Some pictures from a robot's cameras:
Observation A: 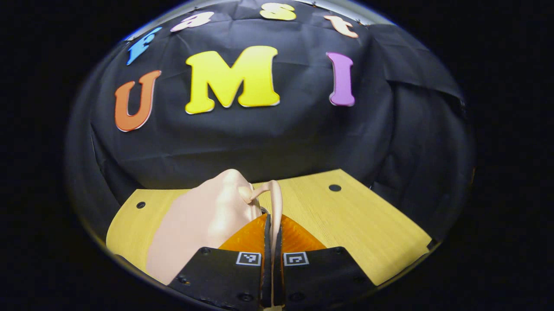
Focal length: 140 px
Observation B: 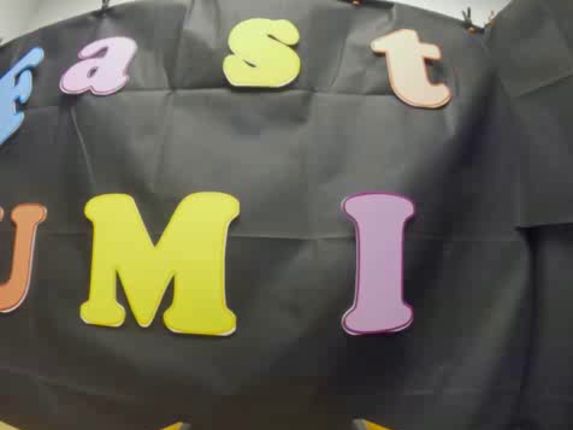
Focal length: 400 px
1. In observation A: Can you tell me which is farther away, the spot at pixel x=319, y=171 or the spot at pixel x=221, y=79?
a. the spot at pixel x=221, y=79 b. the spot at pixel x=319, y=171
b
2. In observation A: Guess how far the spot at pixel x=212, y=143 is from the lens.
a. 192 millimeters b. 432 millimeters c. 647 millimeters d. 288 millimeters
b
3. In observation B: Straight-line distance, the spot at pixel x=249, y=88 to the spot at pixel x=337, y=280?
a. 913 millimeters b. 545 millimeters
b
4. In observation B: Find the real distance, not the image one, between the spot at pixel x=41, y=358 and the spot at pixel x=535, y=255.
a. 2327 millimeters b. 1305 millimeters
b
